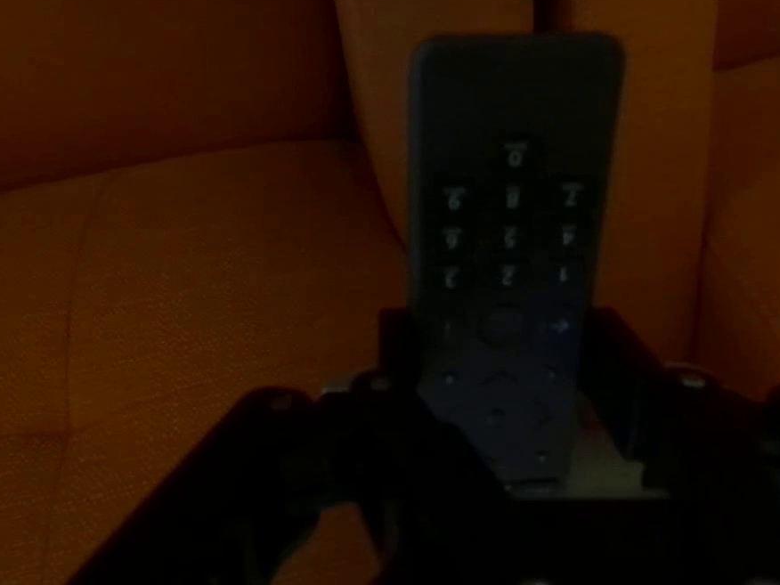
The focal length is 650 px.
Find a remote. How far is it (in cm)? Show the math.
Position in the image: (514, 93)
Opposite edges: (409, 253), (594, 268)
Size in the image = sqrt((594 - 409)**2 + (268 - 253)**2) = 186 px
Actual size ~ 4.5 cm
Distance from the camera = focal length * actual size / size in the image = 650 * 4.5 / 186 = 15.7 cm
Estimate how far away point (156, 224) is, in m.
0.414
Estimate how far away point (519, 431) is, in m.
0.176
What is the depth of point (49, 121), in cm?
49.7
